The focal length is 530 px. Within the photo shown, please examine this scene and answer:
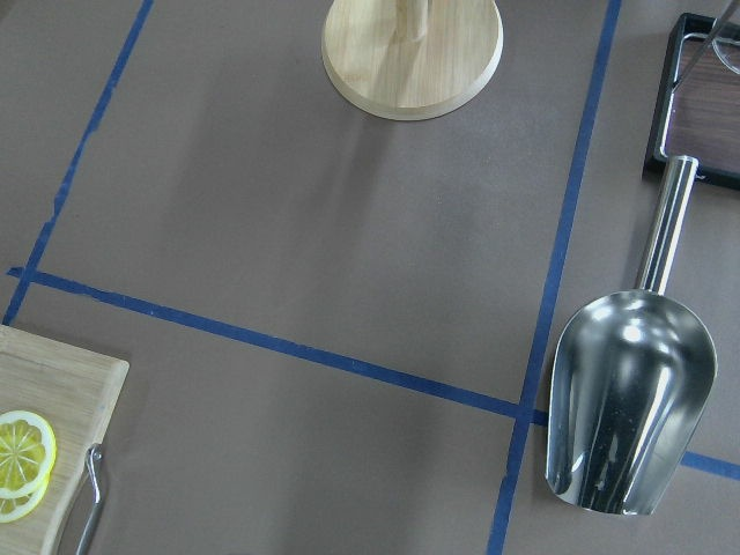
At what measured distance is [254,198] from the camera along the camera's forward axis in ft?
1.411

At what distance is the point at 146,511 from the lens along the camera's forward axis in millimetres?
378

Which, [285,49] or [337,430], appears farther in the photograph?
[285,49]

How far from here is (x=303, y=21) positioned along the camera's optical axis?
46.7 centimetres

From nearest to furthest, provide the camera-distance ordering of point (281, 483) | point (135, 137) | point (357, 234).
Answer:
point (281, 483), point (357, 234), point (135, 137)

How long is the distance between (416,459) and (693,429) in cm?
17.8

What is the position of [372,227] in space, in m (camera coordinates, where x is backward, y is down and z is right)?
(-0.416, -0.038, 0.001)

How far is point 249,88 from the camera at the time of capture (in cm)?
45.5

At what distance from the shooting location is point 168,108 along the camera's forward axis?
0.457m

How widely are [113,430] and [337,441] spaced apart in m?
0.167

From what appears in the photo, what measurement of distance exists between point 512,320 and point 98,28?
0.444 metres

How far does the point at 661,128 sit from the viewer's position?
406 millimetres

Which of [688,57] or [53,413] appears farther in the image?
[688,57]

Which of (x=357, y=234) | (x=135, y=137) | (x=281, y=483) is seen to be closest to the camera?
(x=281, y=483)

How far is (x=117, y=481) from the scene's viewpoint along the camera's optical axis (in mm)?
385

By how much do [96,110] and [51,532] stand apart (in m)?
0.335

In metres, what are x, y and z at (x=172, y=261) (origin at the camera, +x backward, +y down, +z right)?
(-0.422, -0.011, -0.157)

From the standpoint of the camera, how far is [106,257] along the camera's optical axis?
42.7 centimetres

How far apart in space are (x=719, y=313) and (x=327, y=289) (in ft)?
0.930

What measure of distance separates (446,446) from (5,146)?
444 millimetres

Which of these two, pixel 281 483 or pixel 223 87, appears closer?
pixel 281 483

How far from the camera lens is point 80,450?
38.0cm

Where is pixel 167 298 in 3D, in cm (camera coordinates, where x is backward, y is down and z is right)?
(-41.5, 1.8, -15.9)
